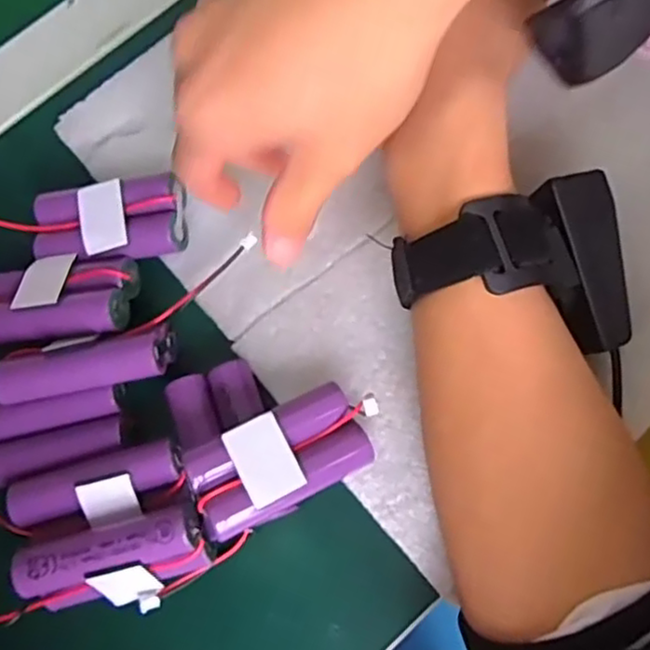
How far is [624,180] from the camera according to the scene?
0.293m

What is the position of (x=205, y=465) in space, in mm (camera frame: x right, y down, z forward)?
(-44, 52, 254)

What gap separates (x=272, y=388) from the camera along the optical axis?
28.9cm

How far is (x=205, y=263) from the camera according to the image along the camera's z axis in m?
0.304

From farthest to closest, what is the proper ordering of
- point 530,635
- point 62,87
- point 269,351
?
point 62,87 > point 269,351 > point 530,635

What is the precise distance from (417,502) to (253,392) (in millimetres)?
81

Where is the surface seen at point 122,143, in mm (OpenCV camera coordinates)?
(-95, -86, 324)

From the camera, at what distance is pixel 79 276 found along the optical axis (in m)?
0.296

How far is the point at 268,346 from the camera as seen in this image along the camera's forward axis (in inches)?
11.52

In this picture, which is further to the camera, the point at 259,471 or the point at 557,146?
the point at 557,146

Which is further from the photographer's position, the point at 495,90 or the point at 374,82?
the point at 495,90

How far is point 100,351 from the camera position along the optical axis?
0.282 metres

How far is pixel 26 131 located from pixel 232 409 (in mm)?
175

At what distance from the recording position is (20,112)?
0.341 metres

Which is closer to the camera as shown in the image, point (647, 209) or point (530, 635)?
point (530, 635)

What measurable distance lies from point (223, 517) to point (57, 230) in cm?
15.0

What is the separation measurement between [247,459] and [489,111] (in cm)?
15.5

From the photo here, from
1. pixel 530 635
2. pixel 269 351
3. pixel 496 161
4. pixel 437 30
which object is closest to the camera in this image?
pixel 437 30

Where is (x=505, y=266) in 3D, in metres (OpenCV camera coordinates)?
(0.061, -0.020, 0.223)

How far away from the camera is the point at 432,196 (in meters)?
0.235

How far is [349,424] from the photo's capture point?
268mm

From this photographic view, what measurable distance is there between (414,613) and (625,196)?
7.88 inches
